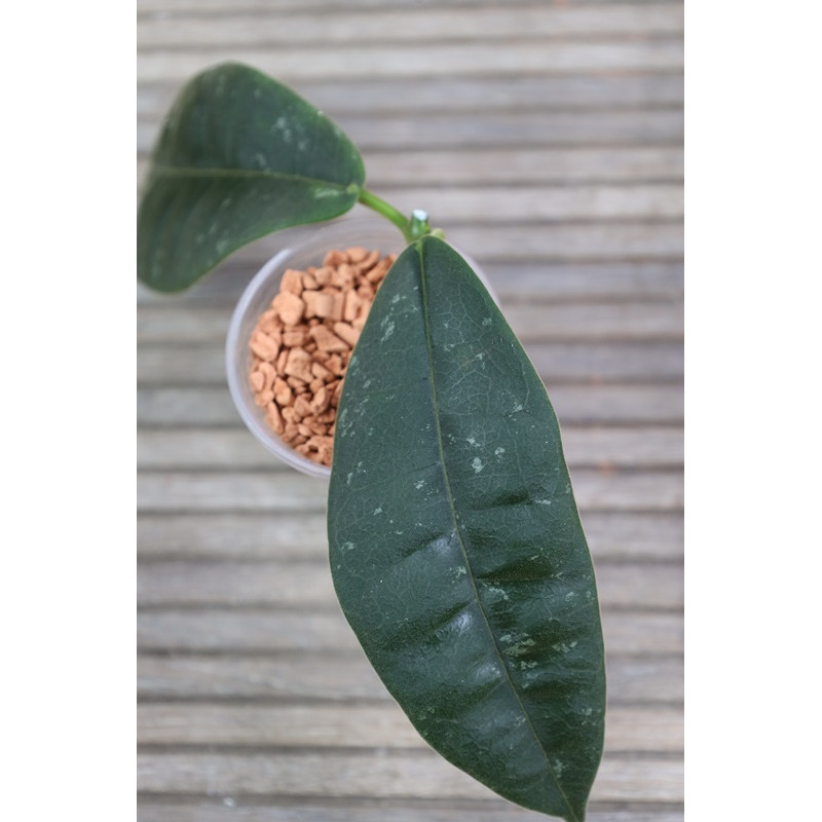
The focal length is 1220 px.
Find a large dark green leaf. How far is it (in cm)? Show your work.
Pixel: (237, 173)
Edges: (137, 247), (322, 113)
Apparent size = sqrt((322 - 137)^2 + (247 - 113)^2) = 228 px
Real size: about 6.9 cm
Depth = focal length * real size / apparent size = 1220 * 6.9 / 228 = 36.9 cm
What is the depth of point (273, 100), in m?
0.37
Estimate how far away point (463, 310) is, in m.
0.33
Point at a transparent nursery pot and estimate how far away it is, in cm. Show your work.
Pixel: (262, 304)
Edges: (241, 417), (350, 218)
Apparent size = sqrt((350 - 241)^2 + (417 - 218)^2) = 227 px
Real size: about 7.4 cm
Depth = focal length * real size / apparent size = 1220 * 7.4 / 227 = 39.8 cm
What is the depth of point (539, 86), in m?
0.42
